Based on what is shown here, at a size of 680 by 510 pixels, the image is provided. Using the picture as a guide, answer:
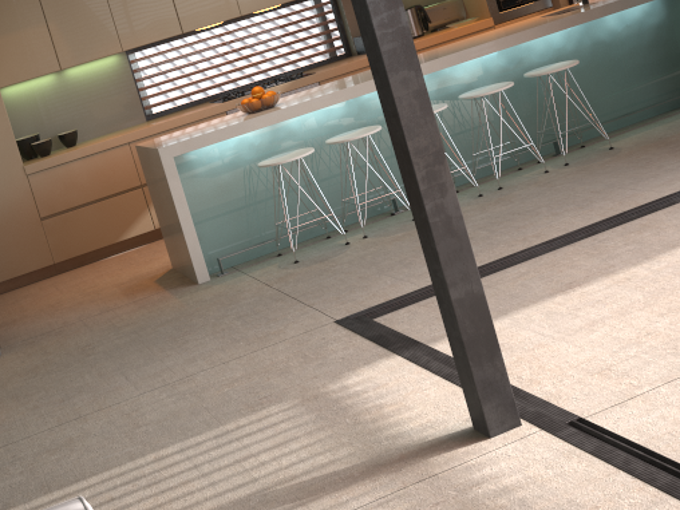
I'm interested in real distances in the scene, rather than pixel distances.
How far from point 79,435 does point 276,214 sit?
2866 millimetres

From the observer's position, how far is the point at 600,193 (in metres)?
6.91

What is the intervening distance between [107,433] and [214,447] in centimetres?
74

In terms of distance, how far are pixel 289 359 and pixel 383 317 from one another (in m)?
0.56

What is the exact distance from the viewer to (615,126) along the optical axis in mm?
8606

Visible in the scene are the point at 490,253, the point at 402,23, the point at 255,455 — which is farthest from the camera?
the point at 490,253

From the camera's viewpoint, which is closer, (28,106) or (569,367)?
(569,367)

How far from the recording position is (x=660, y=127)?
8.26m

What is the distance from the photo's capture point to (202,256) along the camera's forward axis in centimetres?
750

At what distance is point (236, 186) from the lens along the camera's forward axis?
25.2 ft

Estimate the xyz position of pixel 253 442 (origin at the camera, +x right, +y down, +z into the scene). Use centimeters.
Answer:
(-33, 71, 461)

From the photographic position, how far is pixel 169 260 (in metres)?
8.55

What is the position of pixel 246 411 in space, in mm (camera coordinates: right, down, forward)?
(-386, 639, 4960)

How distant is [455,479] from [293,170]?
423 cm

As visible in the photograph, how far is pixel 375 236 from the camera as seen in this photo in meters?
7.45

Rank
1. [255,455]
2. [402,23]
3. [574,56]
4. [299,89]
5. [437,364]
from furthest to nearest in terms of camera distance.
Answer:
[299,89] > [574,56] > [437,364] > [255,455] > [402,23]

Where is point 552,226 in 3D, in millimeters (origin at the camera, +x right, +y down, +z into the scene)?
(1132, -159, 6486)

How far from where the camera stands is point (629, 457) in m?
3.66

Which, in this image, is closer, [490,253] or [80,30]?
[490,253]

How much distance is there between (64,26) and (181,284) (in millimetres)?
2797

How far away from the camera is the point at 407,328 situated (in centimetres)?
552

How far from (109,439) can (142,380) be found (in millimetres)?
731

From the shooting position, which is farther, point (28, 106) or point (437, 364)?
point (28, 106)
